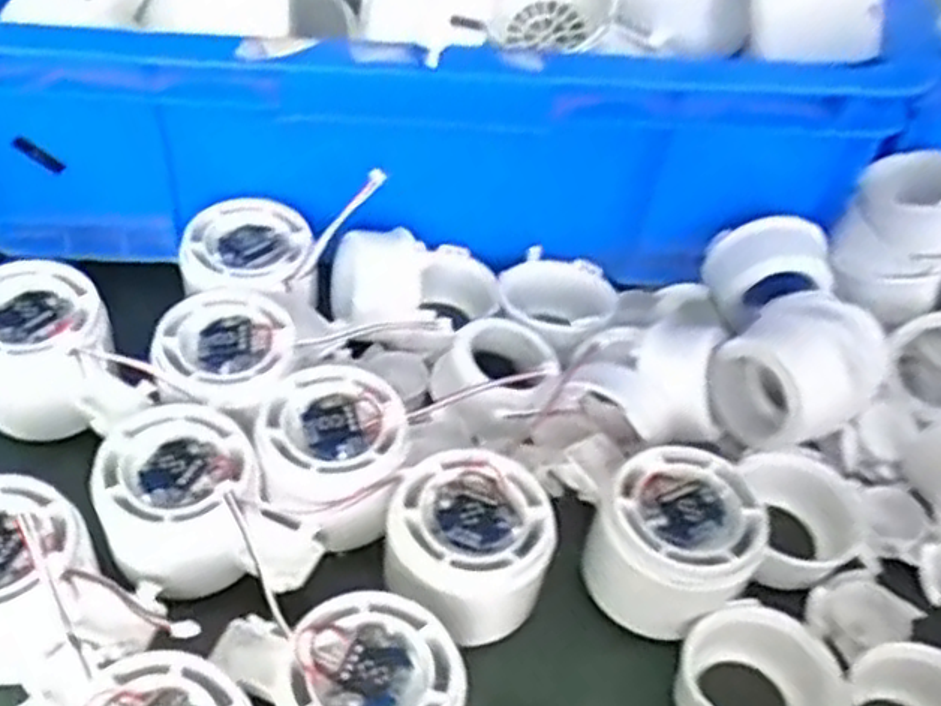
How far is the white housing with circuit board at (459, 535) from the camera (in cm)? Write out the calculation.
Edge pixels: (470, 448), (470, 647)
Actual size ≈ 7.4 cm
Apparent size = 647 − 448 = 199 px
Focal length ≈ 980 px
Depth = focal length × actual size ÷ apparent size = 980 × 7.4 ÷ 199 = 36.4 cm
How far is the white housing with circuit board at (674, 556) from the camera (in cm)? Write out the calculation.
Edge pixels: (674, 446), (674, 641)
Actual size ≈ 7.3 cm
Apparent size = 641 − 446 = 195 px
Depth = focal length × actual size ÷ apparent size = 980 × 7.3 ÷ 195 = 36.7 cm
